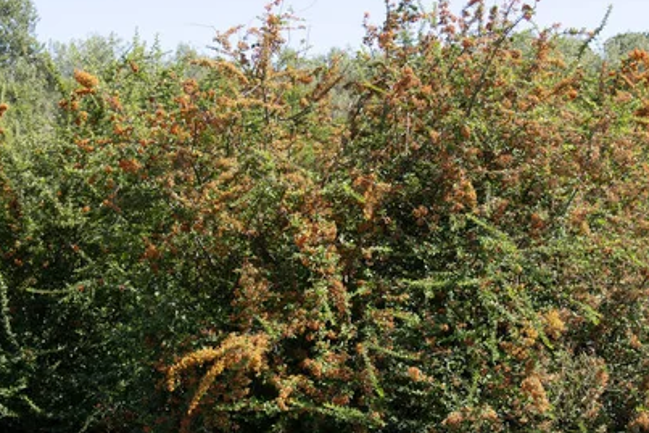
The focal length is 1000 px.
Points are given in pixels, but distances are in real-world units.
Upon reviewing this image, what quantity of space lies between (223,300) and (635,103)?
4860mm

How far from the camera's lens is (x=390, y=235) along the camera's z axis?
980 centimetres

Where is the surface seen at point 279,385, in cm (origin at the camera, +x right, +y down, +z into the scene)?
(-41, 152, 895)

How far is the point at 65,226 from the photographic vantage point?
38.6 ft

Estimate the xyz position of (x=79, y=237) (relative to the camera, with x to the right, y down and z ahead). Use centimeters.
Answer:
(-292, 25, 1195)

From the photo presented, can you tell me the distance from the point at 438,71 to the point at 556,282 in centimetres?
242

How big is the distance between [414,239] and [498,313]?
114 centimetres

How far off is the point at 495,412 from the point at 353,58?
426 cm

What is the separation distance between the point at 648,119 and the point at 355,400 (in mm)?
4255

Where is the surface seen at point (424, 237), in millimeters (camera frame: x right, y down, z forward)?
(978, 205, 9751)

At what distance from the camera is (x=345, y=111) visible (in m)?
11.3

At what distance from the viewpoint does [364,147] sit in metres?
10.2

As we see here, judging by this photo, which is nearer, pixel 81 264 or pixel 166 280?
pixel 166 280

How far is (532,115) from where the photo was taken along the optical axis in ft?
31.9

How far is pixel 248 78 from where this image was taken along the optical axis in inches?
404

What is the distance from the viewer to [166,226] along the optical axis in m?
10.4

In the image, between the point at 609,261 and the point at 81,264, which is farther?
the point at 81,264

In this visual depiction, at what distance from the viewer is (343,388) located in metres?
9.03

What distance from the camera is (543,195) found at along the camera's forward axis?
970 centimetres

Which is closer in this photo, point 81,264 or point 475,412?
point 475,412

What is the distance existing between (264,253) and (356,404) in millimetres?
1747
